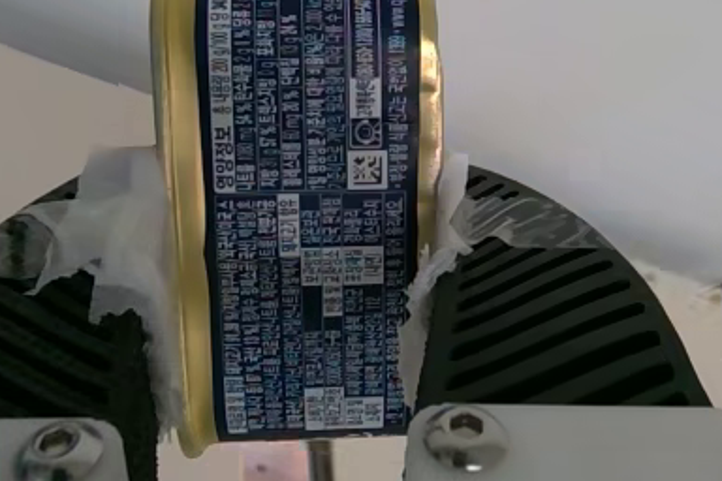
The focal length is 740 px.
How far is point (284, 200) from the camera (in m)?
0.116
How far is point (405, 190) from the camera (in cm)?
11.7
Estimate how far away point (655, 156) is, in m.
0.719
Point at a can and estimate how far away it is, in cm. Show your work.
Location: (298, 77)
Edge pixels: (171, 208), (432, 194)
Apparent size = sqrt((432 - 171)^2 + (208 - 194)^2) = 261 px
Real size ≈ 4.1 cm
Distance = focal length * real size / apparent size = 740 * 4.1 / 261 = 11.6 cm
